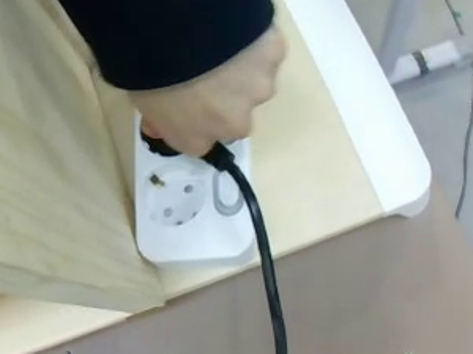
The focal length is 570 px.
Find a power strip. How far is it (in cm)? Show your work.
Pixel: (182, 197)
Opposite edges: (134, 191), (236, 189)
Size in the image = sqrt((236 - 134)^2 + (191 - 189)^2) = 102 px
Real size ≈ 6.1 cm
Depth = focal length * real size / size in the image = 570 * 6.1 / 102 = 34.1 cm
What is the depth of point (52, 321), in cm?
34.6
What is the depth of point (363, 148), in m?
0.363
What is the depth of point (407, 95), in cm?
139.7
